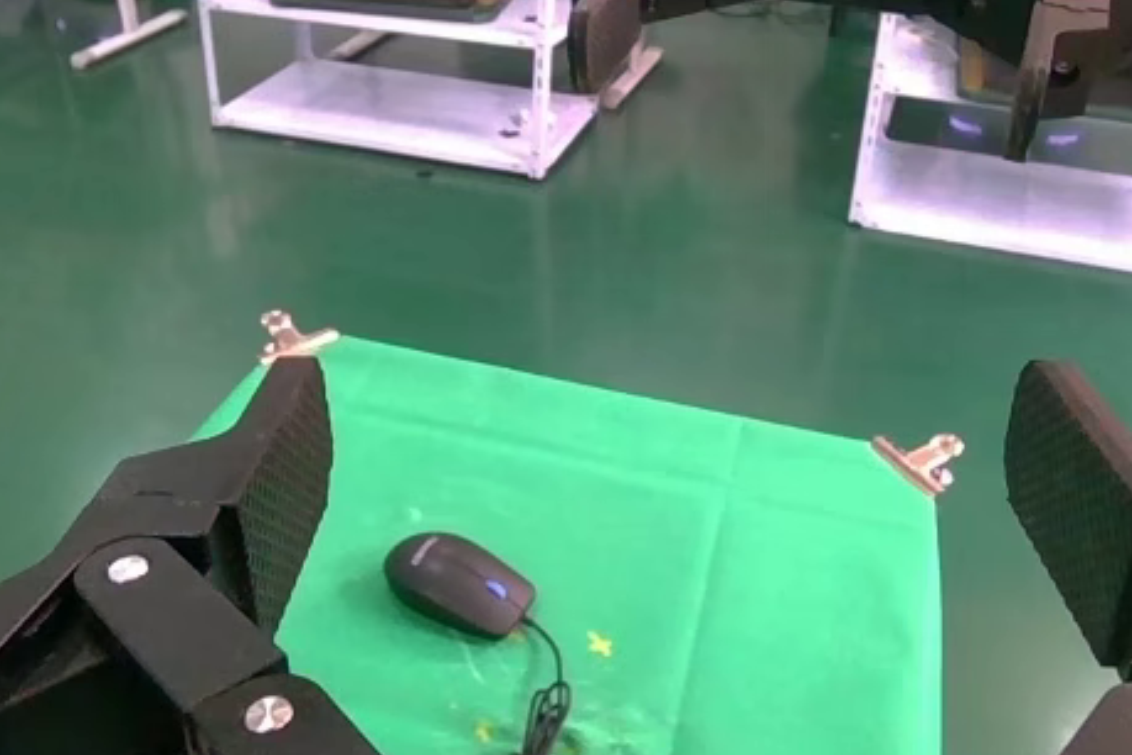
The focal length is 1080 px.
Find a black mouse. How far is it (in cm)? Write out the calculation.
Pixel: (450, 578)
Endpoints: (393, 551), (523, 616)
Size in the image = sqrt((523 - 393)^2 + (616 - 551)^2) = 145 px
Actual size ≈ 9.7 cm
Distance from the camera = focal length * actual size / size in the image = 1080 * 9.7 / 145 = 72.2 cm
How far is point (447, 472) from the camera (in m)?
0.836
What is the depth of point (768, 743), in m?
0.649
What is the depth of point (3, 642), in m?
0.096
